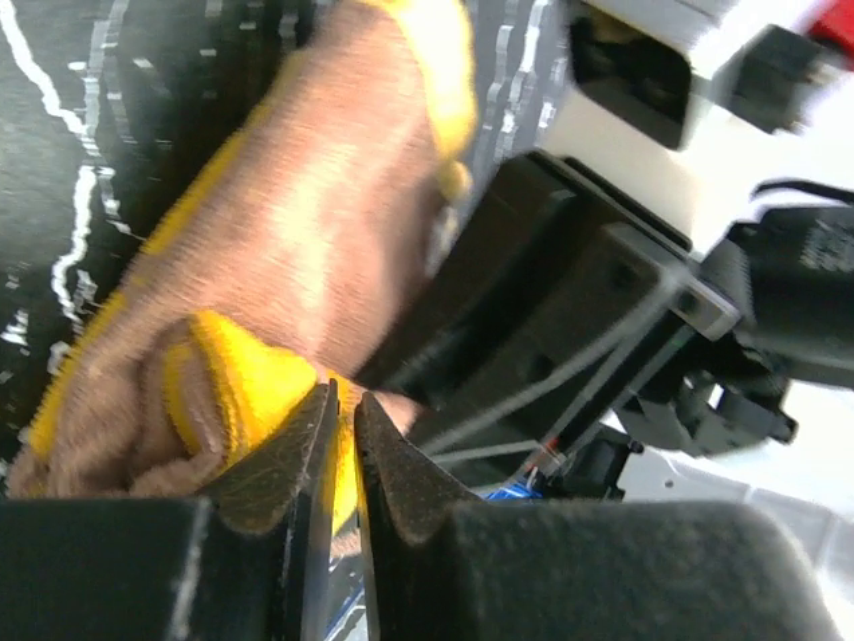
In the gripper's forward direction, the gap from the tips to the towel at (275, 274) measures 0.014 m.
Lining my fingers up with the towel takes a sideways move of 0.015 m left.
